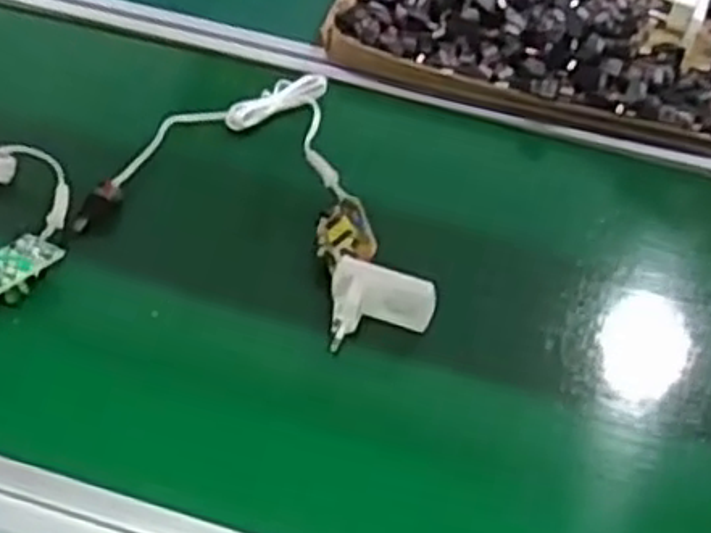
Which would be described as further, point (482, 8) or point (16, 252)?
point (482, 8)

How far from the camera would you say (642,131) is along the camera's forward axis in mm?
782

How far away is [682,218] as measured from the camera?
1.134 m

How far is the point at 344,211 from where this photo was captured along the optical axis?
2.157 ft

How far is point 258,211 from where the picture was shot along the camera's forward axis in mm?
743

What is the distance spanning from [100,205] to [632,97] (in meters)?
0.404

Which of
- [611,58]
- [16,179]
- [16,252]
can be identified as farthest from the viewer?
[611,58]

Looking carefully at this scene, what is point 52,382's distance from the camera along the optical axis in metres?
0.670

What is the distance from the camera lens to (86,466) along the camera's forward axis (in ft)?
2.276

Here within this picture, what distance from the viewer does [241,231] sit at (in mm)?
735

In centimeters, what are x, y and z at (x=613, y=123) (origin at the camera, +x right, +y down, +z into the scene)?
(20.0, -11.1, 78.4)

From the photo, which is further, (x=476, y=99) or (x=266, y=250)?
(x=476, y=99)

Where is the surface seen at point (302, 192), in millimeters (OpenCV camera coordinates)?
(-39, -55, 756)

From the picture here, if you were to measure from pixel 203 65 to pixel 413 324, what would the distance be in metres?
0.721

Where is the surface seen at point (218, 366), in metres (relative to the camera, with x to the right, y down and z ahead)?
(-0.095, 0.069, 0.724)

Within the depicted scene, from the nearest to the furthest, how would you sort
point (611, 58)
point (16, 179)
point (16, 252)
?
point (16, 252) → point (16, 179) → point (611, 58)

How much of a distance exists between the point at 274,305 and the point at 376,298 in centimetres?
14.6

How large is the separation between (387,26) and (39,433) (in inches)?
16.69

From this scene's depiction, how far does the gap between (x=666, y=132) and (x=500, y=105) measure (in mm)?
131

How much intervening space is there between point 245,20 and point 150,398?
1.825 ft

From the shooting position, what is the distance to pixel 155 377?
0.705 m

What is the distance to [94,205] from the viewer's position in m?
0.662

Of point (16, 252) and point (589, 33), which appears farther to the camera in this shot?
point (589, 33)
